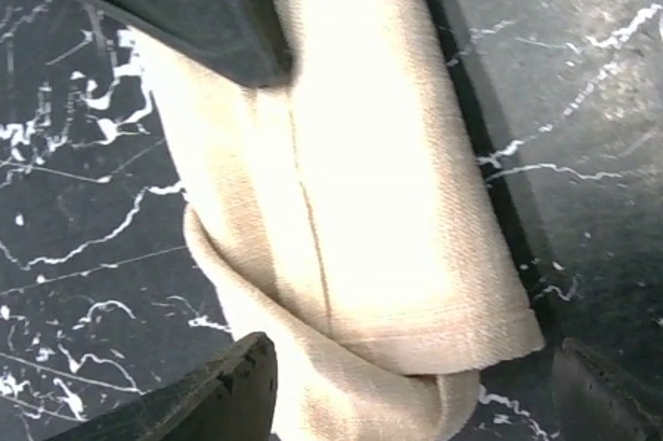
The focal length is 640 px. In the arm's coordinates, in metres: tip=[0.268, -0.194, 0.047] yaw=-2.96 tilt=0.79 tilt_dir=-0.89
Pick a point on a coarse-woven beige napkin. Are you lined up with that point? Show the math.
Coarse-woven beige napkin: pixel (344, 239)
Going straight down, the gripper lands at: (433, 333)
Error right in the image ≈ -0.030 m
Error up in the image ≈ 0.022 m
Image right, in the arm's axes = (cos(yaw), sin(yaw)) = (cos(-2.96), sin(-2.96)) = (-0.984, -0.181)
Image up, in the arm's axes = (-sin(yaw), cos(yaw)) = (0.181, -0.984)
Move = error right × image right + error up × image up = -0.030 × (-0.984, -0.181) + 0.022 × (0.181, -0.984) = (0.034, -0.016) m
Target = tip + move = (0.268, -0.194) + (0.034, -0.016) = (0.302, -0.210) m
Length of the move = √(0.034² + (-0.016)²) = 0.038 m
Lined up (within 0.02 m)? 0.038 ≥ 0.02, so no
